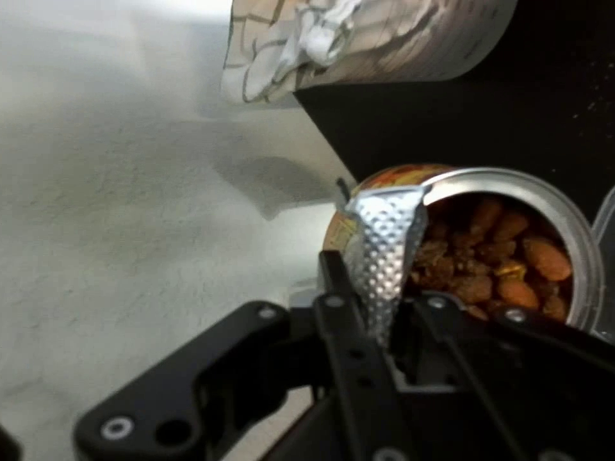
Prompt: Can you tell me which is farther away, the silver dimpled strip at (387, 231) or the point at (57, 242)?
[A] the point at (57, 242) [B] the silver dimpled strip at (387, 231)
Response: [A]

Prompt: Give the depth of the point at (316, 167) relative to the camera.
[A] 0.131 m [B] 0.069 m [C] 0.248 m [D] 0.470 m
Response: [D]

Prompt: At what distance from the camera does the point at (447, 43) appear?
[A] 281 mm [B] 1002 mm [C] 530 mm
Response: [A]

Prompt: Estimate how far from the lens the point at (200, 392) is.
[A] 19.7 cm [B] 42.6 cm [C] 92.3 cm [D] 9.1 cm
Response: [D]

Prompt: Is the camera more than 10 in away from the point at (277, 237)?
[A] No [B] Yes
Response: [B]

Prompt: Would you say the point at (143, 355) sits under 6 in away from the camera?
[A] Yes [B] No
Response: [B]

